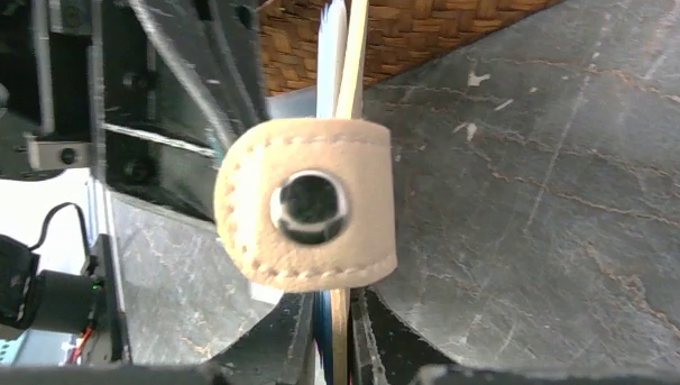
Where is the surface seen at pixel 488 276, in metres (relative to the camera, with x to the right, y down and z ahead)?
(0.057, 0.033, 0.185)

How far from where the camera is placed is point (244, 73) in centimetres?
14.7

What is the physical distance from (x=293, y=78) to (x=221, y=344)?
0.587 ft

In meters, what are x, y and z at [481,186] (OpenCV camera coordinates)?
(0.059, -0.002, 0.201)

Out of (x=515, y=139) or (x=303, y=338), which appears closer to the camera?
(x=303, y=338)

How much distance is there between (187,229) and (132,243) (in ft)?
0.463

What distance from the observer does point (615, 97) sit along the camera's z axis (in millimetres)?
170

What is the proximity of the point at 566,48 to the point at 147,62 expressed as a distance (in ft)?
0.505

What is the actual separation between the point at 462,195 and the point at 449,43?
7.4 centimetres

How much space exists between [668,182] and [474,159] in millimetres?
74

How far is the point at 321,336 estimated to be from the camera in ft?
0.355

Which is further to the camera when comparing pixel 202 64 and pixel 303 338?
pixel 202 64

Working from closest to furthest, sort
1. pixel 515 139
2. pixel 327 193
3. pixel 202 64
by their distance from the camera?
1. pixel 327 193
2. pixel 202 64
3. pixel 515 139

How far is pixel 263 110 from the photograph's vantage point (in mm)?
145

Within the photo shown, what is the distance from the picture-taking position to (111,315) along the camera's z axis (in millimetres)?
475

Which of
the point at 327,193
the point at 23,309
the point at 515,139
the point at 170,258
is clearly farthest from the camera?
the point at 23,309

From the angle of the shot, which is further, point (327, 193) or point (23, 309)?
point (23, 309)

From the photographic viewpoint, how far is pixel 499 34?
8.59 inches

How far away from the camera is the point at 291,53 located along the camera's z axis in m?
0.256

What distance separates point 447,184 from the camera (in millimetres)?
215

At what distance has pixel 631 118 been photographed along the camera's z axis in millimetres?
164

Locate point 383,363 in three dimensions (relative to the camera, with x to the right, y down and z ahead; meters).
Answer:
(0.007, 0.027, 0.077)

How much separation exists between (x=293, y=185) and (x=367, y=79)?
0.196 meters
